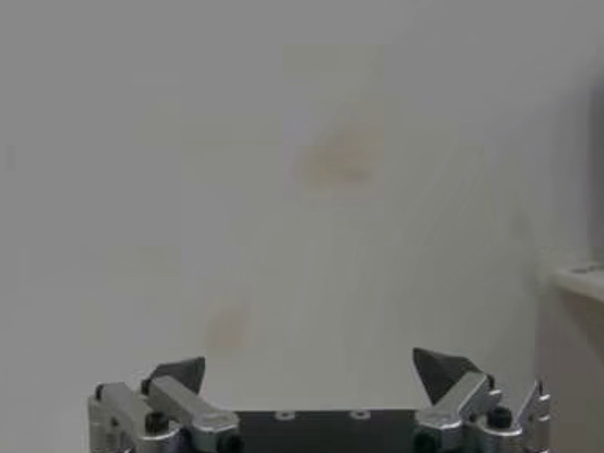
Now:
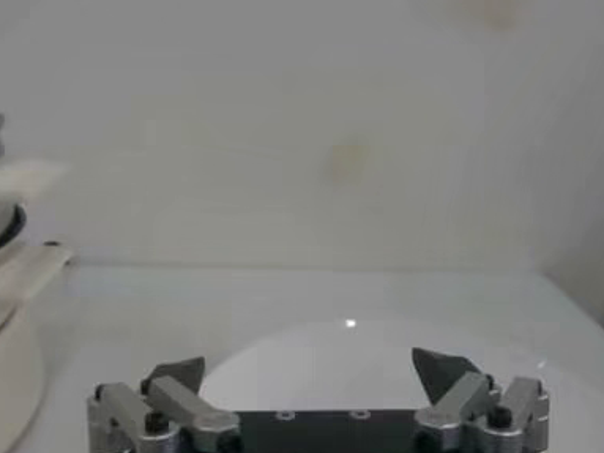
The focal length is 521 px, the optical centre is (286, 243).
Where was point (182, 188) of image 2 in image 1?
[49, 394]
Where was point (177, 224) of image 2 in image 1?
[49, 435]
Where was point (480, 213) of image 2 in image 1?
[375, 363]
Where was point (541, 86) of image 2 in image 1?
[404, 230]
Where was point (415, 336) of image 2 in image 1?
out of view
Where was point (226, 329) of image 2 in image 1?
out of view
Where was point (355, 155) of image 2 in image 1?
[234, 327]
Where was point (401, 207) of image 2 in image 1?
[293, 372]
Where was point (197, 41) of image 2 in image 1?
[47, 240]
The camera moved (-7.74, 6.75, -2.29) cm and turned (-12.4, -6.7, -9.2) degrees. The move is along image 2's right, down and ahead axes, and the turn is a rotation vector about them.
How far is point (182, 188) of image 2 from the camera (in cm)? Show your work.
Same point in image 1: (49, 394)
Lens distortion: small
Without the rotation = (49, 394) rotated by (12.4, 6.7, 9.2) degrees = (114, 242)
Disparity in x = 114 − 182 = -68 px
Pixels from centre = 114 − 286 = -172 px
Depth = (focal length × move right − pixels from centre × move ahead) / disparity = (521 × (-7.74) − (-172) × (-2.29)) / (-68) = (-4032.54 − 393.88) / (-68) = -4426.42 / (-68) = 65.1 cm
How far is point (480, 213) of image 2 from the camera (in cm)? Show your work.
Same point in image 1: (375, 363)
Lens distortion: small
Without the rotation = (375, 363) rotated by (12.4, 6.7, 9.2) degrees = (424, 267)
Disparity in x = 424 − 480 = -56 px
Pixels from centre = 424 − 286 = 138 px
Depth = (focal length × move right − pixels from centre × move ahead) / disparity = (521 × (-7.74) − 138 × (-2.29)) / (-56) = (-4032.54 − (-316.02)) / (-56) = -3716.52 / (-56) = 66.4 cm
